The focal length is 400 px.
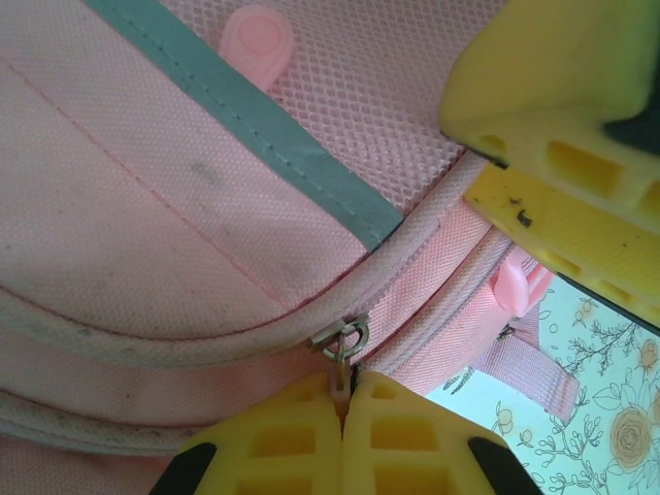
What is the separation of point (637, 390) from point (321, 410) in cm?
28.5

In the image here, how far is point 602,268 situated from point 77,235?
0.112 meters

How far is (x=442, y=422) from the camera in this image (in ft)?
0.225

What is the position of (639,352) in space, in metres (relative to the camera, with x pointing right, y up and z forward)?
(0.205, -0.070, 0.266)

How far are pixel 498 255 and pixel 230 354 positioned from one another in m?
0.081

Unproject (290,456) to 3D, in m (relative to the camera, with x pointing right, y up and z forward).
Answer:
(-0.007, -0.032, 0.061)

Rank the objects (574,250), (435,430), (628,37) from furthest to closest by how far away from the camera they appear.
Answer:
(574,250) → (435,430) → (628,37)

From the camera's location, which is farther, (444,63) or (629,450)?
(629,450)

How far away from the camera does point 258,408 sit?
7.4cm

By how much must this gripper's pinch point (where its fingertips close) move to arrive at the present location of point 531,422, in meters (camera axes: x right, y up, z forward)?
(0.112, -0.066, 0.135)

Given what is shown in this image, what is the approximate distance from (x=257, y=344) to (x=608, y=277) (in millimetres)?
77

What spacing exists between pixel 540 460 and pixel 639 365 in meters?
0.102

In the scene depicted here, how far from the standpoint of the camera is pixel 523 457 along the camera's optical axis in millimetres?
225

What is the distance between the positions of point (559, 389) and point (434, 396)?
0.089m

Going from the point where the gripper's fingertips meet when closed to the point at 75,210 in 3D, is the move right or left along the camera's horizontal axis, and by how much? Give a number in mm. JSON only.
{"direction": "left", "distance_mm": 56}

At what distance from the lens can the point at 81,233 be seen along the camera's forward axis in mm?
83

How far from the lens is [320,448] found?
6.3 centimetres

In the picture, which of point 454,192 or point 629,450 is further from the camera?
point 629,450

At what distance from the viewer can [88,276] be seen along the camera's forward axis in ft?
0.274

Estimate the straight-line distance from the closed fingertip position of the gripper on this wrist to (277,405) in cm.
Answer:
2.2

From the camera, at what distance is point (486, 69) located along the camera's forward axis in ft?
0.185

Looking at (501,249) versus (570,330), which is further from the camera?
(570,330)

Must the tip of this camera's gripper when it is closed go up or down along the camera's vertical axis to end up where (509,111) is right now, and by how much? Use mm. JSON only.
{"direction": "up", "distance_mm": 52}

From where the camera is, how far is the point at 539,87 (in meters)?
0.047

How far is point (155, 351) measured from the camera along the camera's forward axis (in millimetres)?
83

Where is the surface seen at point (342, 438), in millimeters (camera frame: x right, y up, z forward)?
(2, -31, 65)

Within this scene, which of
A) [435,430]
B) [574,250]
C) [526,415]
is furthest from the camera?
[526,415]
